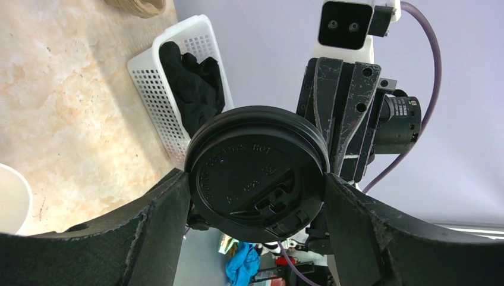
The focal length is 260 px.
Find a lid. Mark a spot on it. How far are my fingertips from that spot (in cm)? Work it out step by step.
Where the fingertips would meet: pixel (256, 176), depth: about 14.9 cm
Lid: pixel (255, 173), depth: about 14.1 cm
Ahead = object depth - fingertip depth = 14.1 - 14.9 = -0.8 cm
Right of the fingertips: about 0.0 cm
Down from the fingertips: about -0.3 cm
Distance = sqrt(ahead^2 + right^2 + down^2) = sqrt((-0.8)^2 + 0.0^2 + (-0.3)^2) = 0.9 cm
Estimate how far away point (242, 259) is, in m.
0.94
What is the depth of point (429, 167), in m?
0.72
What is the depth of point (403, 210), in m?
0.81
